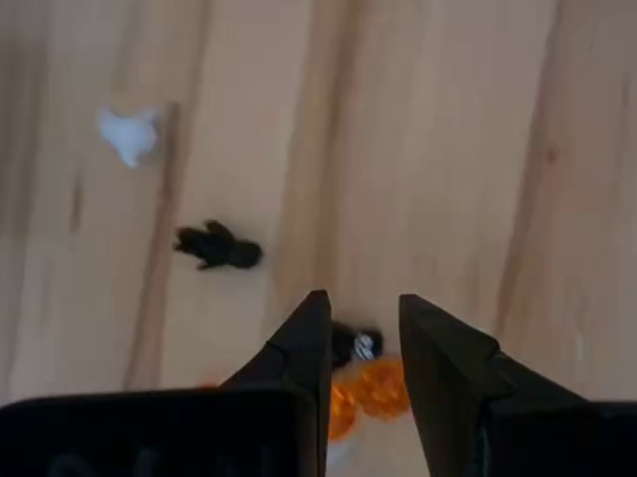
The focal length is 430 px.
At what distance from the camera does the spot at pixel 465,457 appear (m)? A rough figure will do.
0.07 metres.

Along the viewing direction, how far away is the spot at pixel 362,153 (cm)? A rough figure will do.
I'd say 17 centimetres.

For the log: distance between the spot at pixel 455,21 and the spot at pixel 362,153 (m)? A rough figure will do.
Around 0.06 metres, point to point.

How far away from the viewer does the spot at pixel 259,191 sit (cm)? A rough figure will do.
Maybe 18 centimetres.

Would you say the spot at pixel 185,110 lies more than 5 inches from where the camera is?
yes

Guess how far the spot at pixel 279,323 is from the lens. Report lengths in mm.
It's about 179 millimetres away.

